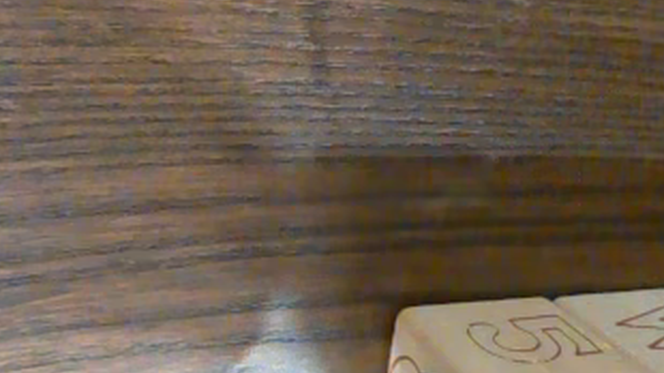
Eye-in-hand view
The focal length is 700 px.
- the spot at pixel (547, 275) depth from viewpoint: 5 inches.
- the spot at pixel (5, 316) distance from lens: 4 inches.
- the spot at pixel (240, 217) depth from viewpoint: 4 inches.
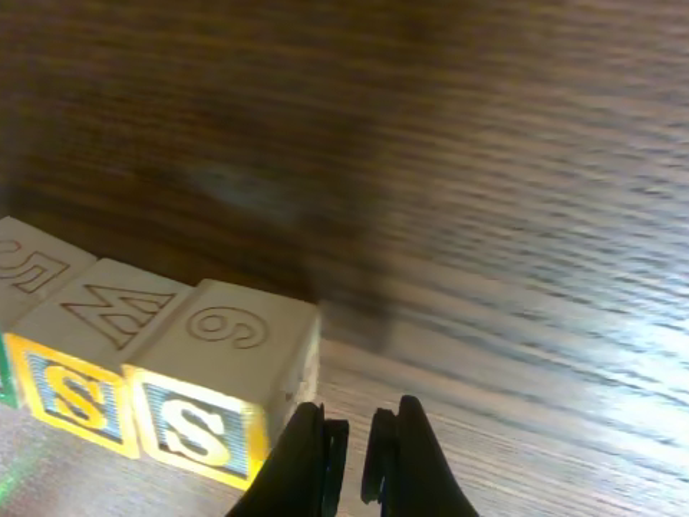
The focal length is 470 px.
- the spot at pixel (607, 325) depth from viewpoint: 4 inches.
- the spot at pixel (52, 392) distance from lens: 4 inches.
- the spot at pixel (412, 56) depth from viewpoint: 3 inches.
